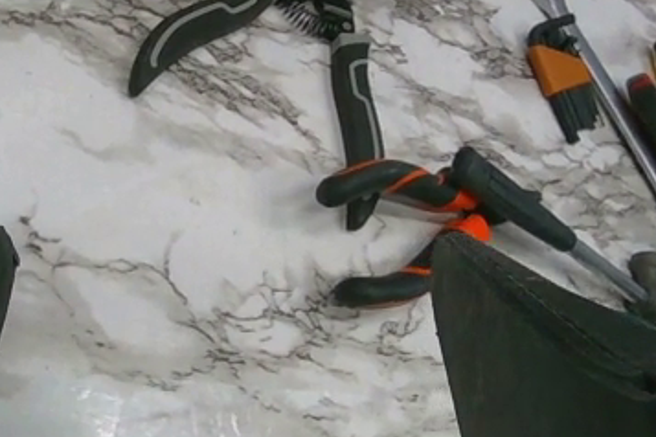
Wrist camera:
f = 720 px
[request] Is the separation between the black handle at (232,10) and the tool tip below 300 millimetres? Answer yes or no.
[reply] yes
